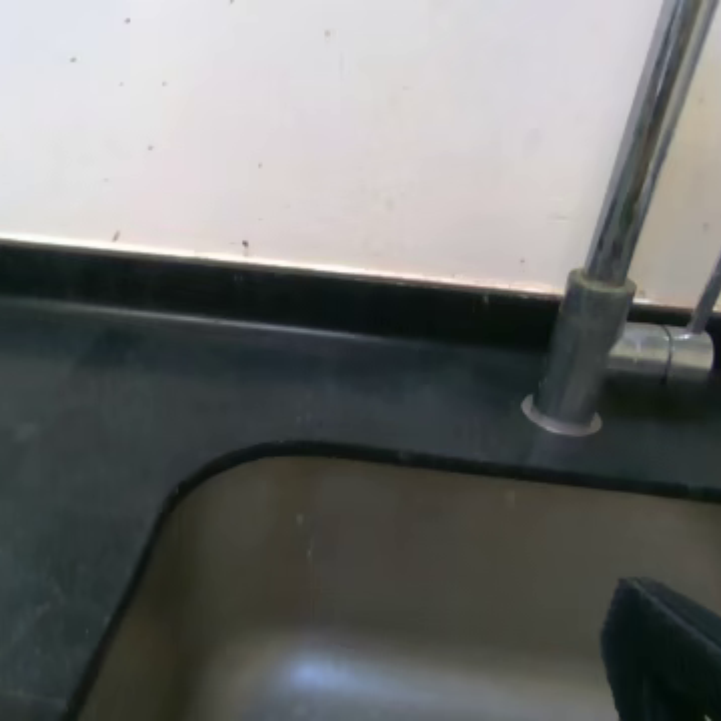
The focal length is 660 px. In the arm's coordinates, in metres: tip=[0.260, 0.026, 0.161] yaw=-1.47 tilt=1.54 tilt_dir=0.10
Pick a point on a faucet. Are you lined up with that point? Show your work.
Faucet: at (631, 221)
Where the gripper would land if lowered straight down: below the picture
Gap right in the picture ≈ 0.185 m
Gap up in the picture ≈ 0.289 m
Picture right, in the arm's axes = (cos(yaw), sin(yaw)) = (cos(-1.47), sin(-1.47)) = (0.101, -0.995)
Picture up, in the arm's axes = (-sin(yaw), cos(yaw)) = (0.995, 0.101)
Move = gap right · picture right + gap up · picture up = 0.185 · (0.101, -0.995) + 0.289 · (0.995, 0.101) = (0.306, -0.155) m
Goal = tip + move = (0.260, 0.026) + (0.306, -0.155) = (0.566, -0.129) m
Distance to move = √(0.306² + (-0.155)²) = 0.343 m
Lined up (within 0.02 m)? 0.343 ≥ 0.02, so no
